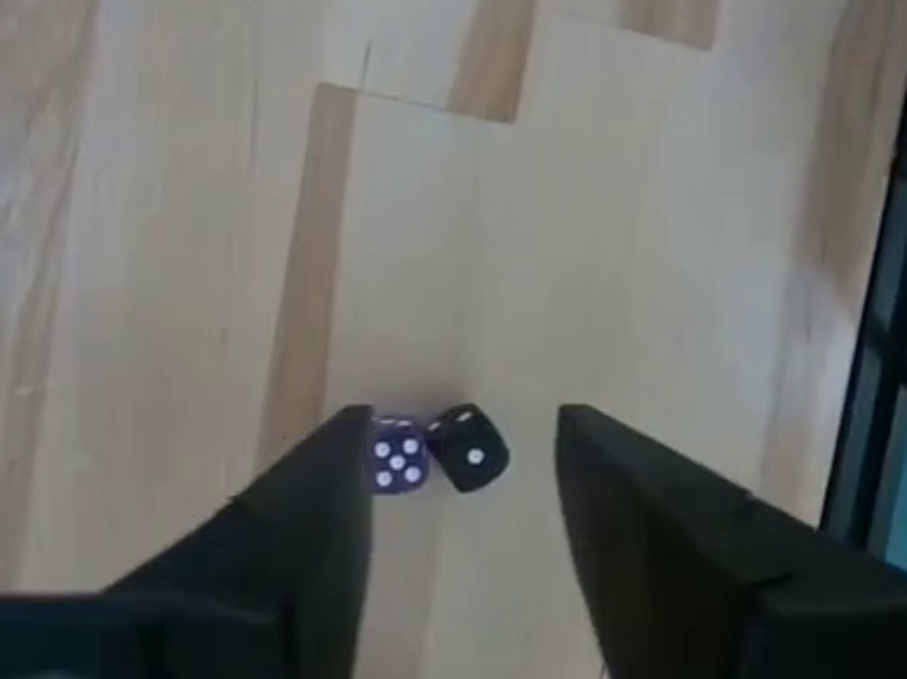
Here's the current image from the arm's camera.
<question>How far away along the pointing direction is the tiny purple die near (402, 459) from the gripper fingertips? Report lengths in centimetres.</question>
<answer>3.9 centimetres.</answer>
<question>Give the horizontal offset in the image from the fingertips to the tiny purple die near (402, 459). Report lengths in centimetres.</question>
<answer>Left: 1.1 centimetres.</answer>
